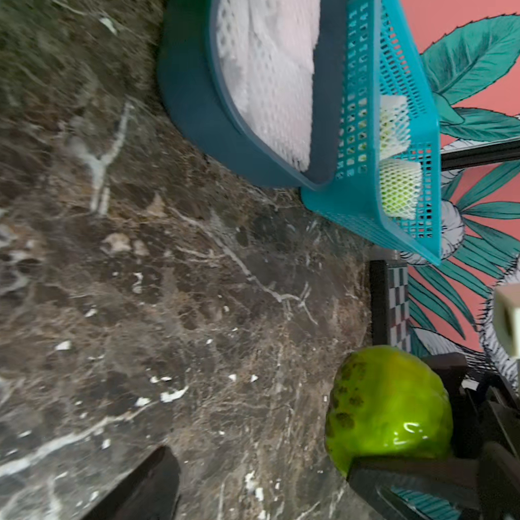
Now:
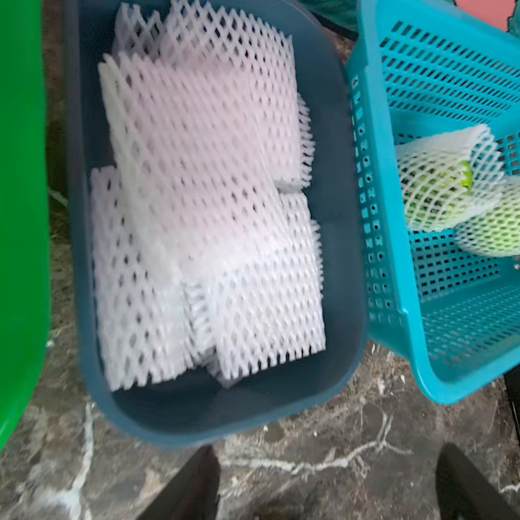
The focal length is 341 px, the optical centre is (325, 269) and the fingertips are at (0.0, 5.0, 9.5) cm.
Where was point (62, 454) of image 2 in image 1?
[100, 125]
